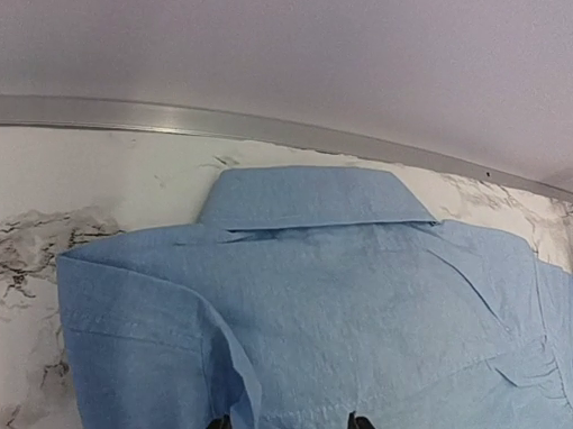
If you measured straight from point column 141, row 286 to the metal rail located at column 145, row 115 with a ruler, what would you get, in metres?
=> 0.114 metres
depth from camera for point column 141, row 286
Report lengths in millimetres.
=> 143 millimetres
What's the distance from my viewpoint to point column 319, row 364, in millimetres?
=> 168 millimetres
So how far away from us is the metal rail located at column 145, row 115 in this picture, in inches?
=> 8.3 inches
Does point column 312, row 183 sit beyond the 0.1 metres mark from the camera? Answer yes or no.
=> Yes
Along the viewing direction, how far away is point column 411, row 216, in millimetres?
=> 232 millimetres
